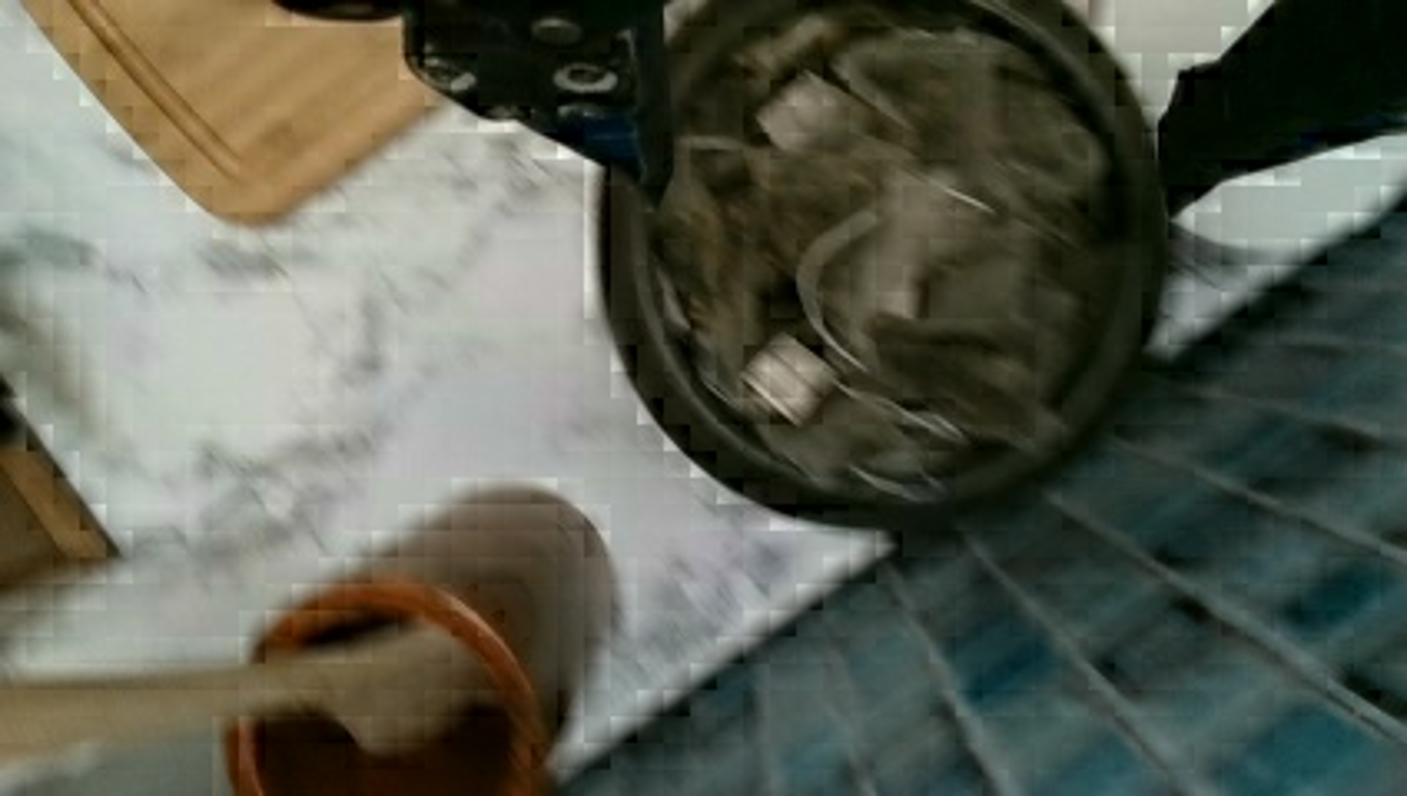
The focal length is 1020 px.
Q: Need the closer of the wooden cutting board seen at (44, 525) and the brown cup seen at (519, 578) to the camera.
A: brown cup
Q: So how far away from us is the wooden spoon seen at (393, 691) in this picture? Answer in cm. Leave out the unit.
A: 32.0
